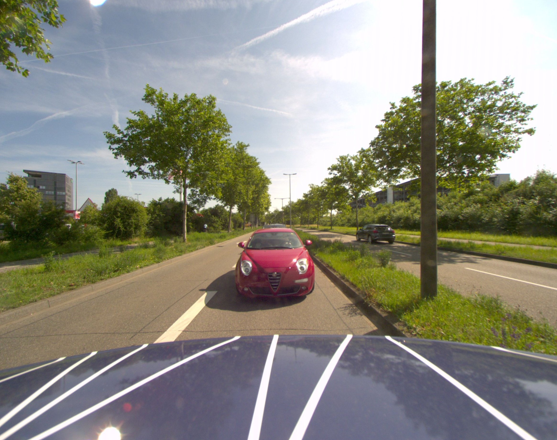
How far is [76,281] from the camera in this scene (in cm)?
591

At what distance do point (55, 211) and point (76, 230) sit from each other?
2611 millimetres

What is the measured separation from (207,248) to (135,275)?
7.32 m

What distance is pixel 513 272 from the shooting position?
748cm

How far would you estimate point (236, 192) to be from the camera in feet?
87.4

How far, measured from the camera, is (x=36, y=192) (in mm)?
18744

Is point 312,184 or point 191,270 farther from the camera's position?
point 312,184

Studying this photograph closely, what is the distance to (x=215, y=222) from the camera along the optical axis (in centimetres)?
5016

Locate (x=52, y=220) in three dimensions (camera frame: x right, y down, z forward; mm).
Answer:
(-13525, 5, 12910)

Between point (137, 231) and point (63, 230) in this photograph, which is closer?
point (63, 230)

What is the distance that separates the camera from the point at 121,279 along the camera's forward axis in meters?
6.47

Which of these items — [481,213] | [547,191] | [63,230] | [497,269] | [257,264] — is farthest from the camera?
[481,213]

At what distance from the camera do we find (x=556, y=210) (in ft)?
57.2

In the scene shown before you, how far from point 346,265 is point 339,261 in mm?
656

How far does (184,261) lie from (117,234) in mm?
12223

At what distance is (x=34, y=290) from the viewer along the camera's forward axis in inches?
200

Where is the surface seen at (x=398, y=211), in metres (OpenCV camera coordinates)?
(24.00, -1.62, 43.75)

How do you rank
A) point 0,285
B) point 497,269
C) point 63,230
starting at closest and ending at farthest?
point 0,285 → point 497,269 → point 63,230

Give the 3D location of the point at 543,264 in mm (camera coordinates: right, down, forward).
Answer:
(9620, 1633, 7923)

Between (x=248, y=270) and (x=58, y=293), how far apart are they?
14.7ft

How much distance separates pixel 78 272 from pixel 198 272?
12.4 ft

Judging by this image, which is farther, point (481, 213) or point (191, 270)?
point (481, 213)

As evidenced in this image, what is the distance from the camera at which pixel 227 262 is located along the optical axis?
9.93 metres
